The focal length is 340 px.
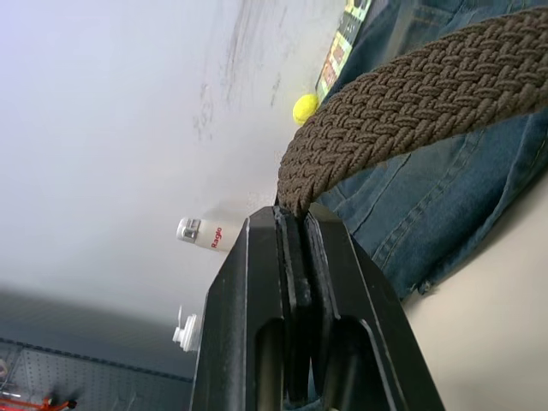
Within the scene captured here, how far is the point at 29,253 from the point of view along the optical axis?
34.02 inches

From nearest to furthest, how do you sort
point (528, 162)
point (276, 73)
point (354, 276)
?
point (354, 276) < point (528, 162) < point (276, 73)

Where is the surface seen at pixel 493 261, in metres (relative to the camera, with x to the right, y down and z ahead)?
(0.108, 0.030, 0.164)

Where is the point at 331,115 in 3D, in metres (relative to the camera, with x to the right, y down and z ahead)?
(0.014, -0.021, 0.081)

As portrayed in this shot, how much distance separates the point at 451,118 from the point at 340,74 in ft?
1.281

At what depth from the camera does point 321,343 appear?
62 millimetres

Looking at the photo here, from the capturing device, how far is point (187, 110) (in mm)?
653

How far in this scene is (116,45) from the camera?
601mm

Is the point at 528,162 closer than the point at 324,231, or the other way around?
the point at 324,231

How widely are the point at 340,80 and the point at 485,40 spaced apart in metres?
0.379

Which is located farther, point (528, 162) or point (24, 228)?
point (24, 228)

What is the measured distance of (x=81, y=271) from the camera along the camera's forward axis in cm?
88.9

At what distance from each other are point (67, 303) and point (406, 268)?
104.7cm

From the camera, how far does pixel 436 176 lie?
209mm

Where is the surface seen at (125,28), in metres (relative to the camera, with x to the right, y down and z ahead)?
(-0.260, -0.300, 0.585)

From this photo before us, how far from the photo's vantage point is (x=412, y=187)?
0.234 m

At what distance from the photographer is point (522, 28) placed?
7.1cm

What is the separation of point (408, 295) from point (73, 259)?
0.891 meters

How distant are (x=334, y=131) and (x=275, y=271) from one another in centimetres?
3.6

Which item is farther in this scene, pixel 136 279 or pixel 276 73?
pixel 136 279

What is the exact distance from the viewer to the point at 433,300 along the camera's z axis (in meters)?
0.201

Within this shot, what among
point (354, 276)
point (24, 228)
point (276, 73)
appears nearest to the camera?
point (354, 276)

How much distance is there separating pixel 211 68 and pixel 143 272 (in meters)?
0.549
